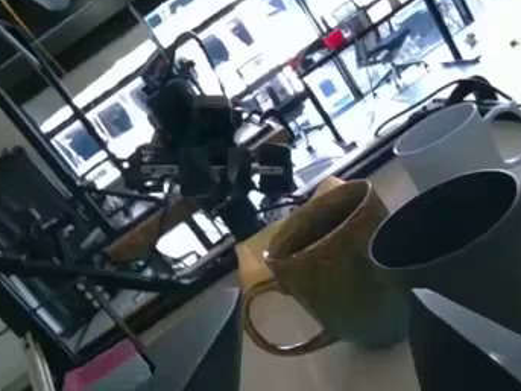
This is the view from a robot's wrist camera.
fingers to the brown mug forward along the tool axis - 22.5cm
